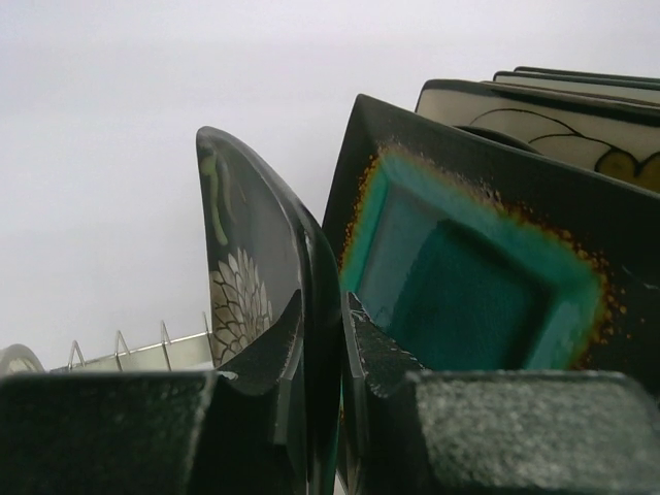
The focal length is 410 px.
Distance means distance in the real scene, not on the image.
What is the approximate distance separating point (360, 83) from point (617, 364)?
0.328m

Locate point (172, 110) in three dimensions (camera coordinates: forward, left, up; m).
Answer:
(0.355, 0.141, 0.126)

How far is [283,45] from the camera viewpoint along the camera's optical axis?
348mm

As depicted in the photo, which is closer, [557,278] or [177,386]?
[177,386]

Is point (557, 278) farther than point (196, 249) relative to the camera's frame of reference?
No

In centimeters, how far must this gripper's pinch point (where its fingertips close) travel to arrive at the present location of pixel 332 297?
2.4

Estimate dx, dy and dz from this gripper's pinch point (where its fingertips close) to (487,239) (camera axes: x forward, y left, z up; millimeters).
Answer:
(17, -66, 23)

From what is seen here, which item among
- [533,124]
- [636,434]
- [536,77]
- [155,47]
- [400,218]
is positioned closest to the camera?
[636,434]

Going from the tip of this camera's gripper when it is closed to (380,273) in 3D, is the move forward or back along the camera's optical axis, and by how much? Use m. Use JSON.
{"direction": "forward", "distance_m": 0.097}

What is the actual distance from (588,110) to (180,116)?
0.314 metres

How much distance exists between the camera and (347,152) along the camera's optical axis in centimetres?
26.3

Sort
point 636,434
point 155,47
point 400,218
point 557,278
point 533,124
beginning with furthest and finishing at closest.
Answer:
point 155,47, point 400,218, point 533,124, point 557,278, point 636,434

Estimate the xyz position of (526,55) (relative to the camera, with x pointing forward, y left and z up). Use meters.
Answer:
(0.389, -0.189, 0.193)

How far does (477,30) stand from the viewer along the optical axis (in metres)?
0.370

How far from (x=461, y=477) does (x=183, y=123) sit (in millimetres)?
386

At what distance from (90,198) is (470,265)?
0.351 metres

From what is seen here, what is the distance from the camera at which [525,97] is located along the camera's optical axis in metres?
0.199

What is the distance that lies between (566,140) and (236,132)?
28.0 cm

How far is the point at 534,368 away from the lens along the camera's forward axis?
0.465 ft

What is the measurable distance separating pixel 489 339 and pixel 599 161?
8.9cm

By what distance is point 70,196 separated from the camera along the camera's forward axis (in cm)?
36.9

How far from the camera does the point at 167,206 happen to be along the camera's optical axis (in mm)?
391

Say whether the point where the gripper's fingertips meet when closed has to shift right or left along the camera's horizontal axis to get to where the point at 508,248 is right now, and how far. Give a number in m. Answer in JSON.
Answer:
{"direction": "right", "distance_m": 0.070}

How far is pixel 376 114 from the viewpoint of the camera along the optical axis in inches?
9.16

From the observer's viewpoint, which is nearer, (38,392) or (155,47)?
(38,392)

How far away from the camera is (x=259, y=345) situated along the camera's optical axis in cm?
9.2

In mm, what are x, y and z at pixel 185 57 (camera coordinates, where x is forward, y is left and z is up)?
(338, 124, 166)
